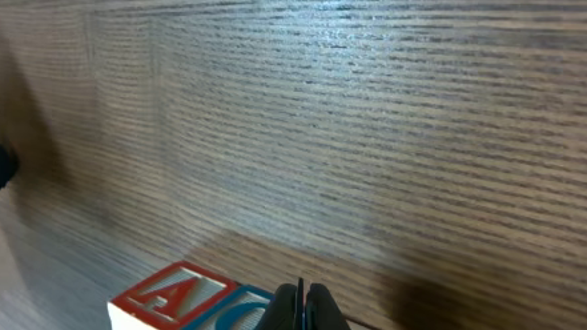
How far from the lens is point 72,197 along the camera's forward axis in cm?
19.0

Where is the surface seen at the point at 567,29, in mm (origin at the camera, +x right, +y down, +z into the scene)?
(48, -23, 72)

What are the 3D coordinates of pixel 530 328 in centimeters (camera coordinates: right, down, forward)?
(4.9, 3.4, 9.0)

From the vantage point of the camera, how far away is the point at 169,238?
15.5 cm

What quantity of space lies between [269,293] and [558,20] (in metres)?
0.10

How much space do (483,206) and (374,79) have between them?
3.6cm

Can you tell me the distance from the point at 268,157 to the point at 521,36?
68 millimetres

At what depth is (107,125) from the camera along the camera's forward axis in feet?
0.53

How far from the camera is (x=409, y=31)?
0.09 m

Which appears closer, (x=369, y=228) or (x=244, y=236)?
(x=369, y=228)

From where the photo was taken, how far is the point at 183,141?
0.452 feet

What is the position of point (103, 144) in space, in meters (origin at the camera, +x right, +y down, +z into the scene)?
(-0.072, -0.008, 0.165)

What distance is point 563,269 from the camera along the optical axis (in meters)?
0.08

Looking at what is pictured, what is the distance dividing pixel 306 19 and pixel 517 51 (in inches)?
1.84

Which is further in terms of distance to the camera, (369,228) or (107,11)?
(107,11)

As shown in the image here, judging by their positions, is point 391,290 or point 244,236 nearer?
point 391,290

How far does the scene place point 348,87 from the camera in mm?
100

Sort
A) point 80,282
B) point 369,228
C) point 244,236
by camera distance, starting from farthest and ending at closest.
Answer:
point 80,282 > point 244,236 > point 369,228

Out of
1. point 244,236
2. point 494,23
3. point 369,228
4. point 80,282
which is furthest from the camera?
point 80,282

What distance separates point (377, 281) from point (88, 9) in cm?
13.1

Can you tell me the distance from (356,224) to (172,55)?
2.93 inches

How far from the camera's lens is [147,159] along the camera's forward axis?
0.496ft

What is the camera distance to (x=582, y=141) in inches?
2.98
